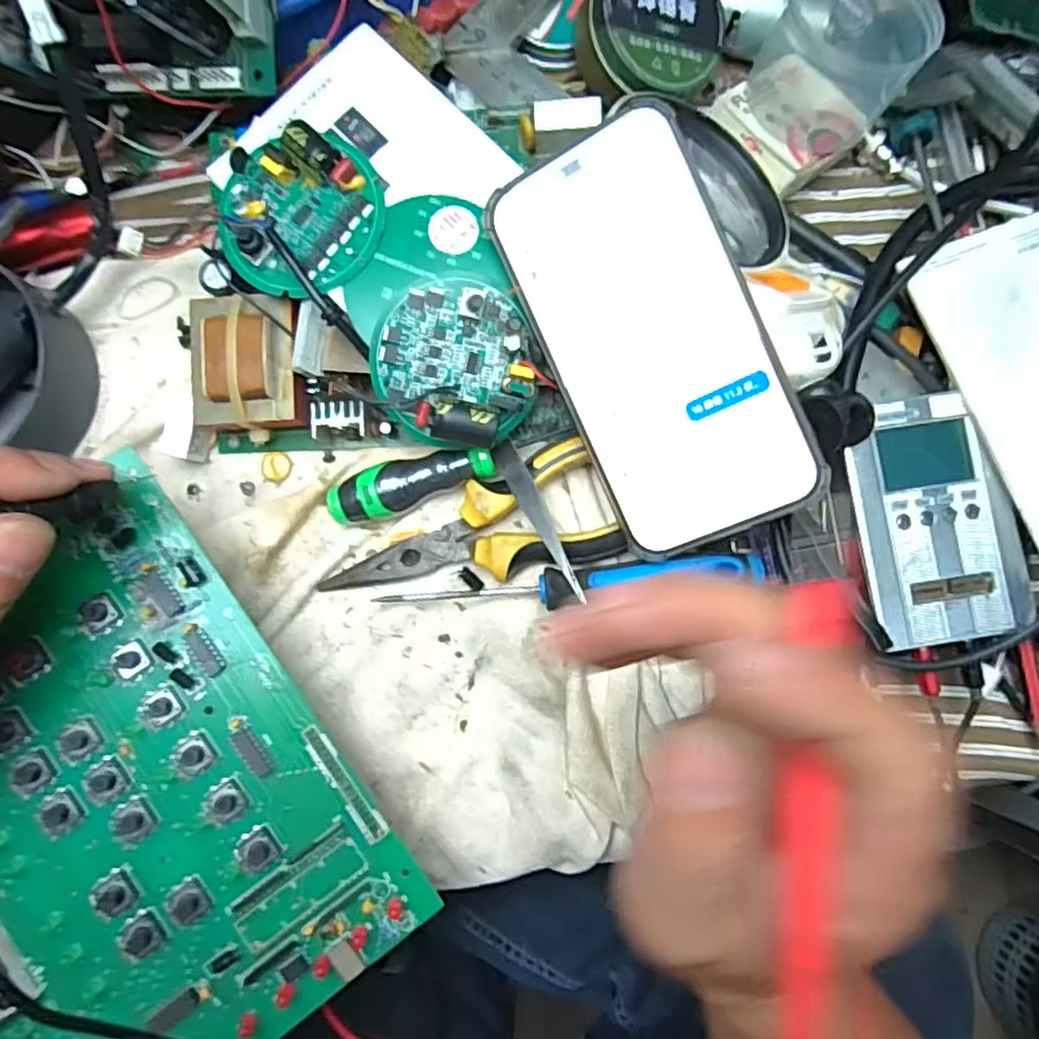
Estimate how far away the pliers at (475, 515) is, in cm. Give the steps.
Edges: (321, 582), (589, 465)
Physical span across the view ≈ 13.0 cm
Apparent span = √((589 - 321)² + (582 - 465)²) = 292 px
Focal length ≈ 670 px
Depth = focal length · physical span / apparent span = 670 · 13.0 / 292 = 29.8 cm
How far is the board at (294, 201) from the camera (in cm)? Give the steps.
Edges: (298, 119), (298, 299)
Physical span across the view ≈ 7.5 cm
Apparent span = 299 - 119 = 180 px
Depth = focal length · physical span / apparent span = 670 · 7.5 / 180 = 27.9 cm
